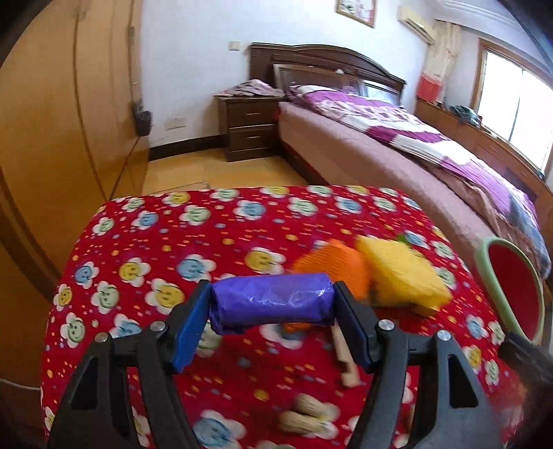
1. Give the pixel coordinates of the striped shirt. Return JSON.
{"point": null}
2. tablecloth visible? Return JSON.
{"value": true}
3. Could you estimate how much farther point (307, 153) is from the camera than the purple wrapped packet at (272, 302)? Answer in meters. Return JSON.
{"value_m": 1.179}
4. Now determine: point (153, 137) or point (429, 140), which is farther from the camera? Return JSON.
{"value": "point (153, 137)"}
